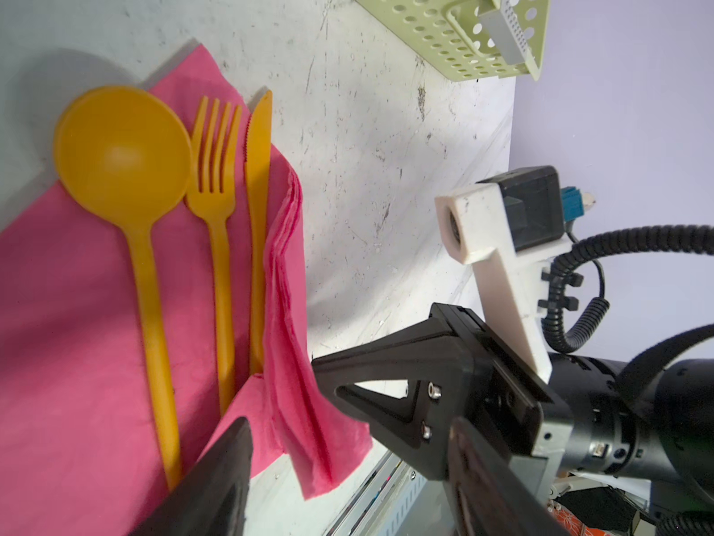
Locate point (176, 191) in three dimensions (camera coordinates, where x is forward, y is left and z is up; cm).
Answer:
(12.0, 7.3, 2.9)

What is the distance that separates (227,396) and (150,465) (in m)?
0.039

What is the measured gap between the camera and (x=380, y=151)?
9.43 inches

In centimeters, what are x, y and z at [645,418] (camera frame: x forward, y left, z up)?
(14.1, -13.3, -6.5)

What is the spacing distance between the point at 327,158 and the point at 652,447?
22.0cm

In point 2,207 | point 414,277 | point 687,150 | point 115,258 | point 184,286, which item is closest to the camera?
point 2,207

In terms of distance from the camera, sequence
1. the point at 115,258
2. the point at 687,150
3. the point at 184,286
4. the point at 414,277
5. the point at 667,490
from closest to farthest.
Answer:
1. the point at 115,258
2. the point at 184,286
3. the point at 667,490
4. the point at 414,277
5. the point at 687,150

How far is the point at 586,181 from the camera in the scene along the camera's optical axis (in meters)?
0.539

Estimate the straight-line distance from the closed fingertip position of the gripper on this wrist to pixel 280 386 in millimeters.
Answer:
56

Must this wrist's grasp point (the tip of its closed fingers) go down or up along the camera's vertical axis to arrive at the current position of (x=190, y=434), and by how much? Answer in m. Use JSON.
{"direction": "down", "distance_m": 0.026}

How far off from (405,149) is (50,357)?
0.257 metres

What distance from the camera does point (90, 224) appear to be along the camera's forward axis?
4.20 inches

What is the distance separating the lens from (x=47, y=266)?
0.100 m

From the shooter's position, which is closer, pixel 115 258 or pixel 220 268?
pixel 115 258

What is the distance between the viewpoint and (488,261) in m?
0.141

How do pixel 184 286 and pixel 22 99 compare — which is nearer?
pixel 22 99

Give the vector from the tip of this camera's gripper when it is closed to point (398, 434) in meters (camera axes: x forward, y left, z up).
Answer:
(0.063, -0.023, -0.031)

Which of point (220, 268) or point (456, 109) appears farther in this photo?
point (456, 109)

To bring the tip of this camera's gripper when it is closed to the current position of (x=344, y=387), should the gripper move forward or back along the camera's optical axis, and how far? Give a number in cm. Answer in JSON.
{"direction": "forward", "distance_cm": 7.0}

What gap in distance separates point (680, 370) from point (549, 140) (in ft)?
1.740

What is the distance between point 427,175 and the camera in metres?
0.309

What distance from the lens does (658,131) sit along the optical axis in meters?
0.474

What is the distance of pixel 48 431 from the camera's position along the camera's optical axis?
10.5cm

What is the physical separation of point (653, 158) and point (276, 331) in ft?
2.121

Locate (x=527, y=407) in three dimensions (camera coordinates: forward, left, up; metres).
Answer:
(0.123, -0.069, -0.053)

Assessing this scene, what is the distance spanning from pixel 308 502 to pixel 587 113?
0.658 m

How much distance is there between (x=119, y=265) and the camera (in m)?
0.115
